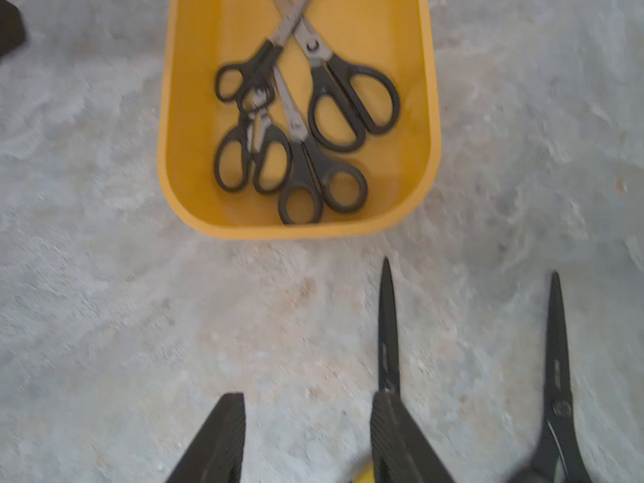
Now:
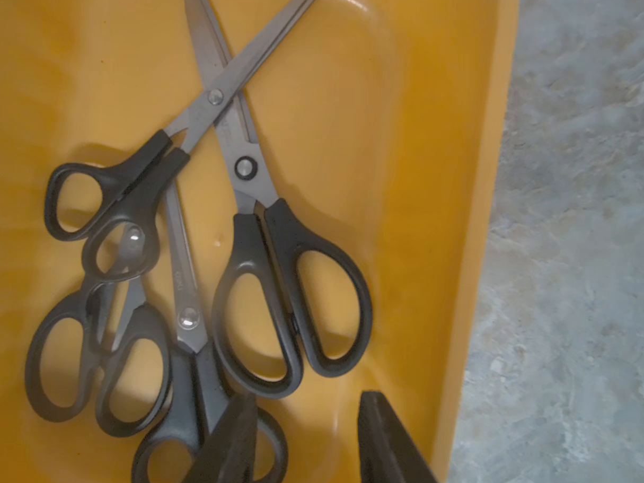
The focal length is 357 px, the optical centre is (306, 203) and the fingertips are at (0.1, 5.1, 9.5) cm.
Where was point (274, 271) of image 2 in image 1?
[337, 85]
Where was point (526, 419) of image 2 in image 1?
[518, 144]
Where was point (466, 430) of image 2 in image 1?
[479, 159]
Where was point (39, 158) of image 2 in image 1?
[208, 73]
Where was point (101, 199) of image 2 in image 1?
[242, 79]
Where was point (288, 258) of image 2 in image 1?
[344, 76]
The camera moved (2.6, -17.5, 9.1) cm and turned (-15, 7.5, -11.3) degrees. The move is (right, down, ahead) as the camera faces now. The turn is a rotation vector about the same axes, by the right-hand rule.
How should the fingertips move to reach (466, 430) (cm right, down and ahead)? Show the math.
Match in image 1: (479, 159)
Lens distortion: small
With the camera's turn undone = (479, 159) rotated by (15, -7.5, 11.3) degrees = (447, 96)
Shift in y = 96 - 430 = -334 px
Pixels from centre = 96 - 203 = -107 px
Depth = (focal length · move down - pixels from centre · move ahead) / shift = (357 · (-17.5) - (-107) · 9.1) / (-334) = (-6247.5 - (-973.7)) / (-334) = -5273.8 / (-334) = 15.8 cm
Right of the camera ≈ 7.1 cm
Down from the camera ≈ 9.3 cm
From the fingertips = (right, down, depth) - fingertips = (7.1, 9.3, 15.8) - (0.1, 5.1, 9.5) = (7.0, 4.2, 6.3) cm
Between the fingers? no
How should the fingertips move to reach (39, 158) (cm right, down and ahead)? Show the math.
Match in image 1: (208, 73)
Lens distortion: small
With the camera's turn undone = (208, 73) rotated by (15, -7.5, 11.3) degrees = (179, -83)
Shift in y = -83 - 158 = -241 px
Pixels from centre = -83 - 203 = -286 px
Depth = (focal length · move down - pixels from centre · move ahead) / shift = (357 · (-17.5) - (-286) · 9.1) / (-241) = (-6247.5 - (-2602.6)) / (-241) = -3644.9 / (-241) = 15.1 cm
Right of the camera = (x - centre x) · depth / focal length = (39 - 306) · 15.1 / 357 = -11.3 cm
Down from the camera = (y - centre y) · depth / focal length = (158 - 203) · 15.1 / 357 = -1.9 cm
From the fingertips = (right, down, depth) - fingertips = (-11.3, -1.9, 15.1) - (0.1, 5.1, 9.5) = (-11.4, -7.0, 5.6) cm
Between the fingers? no
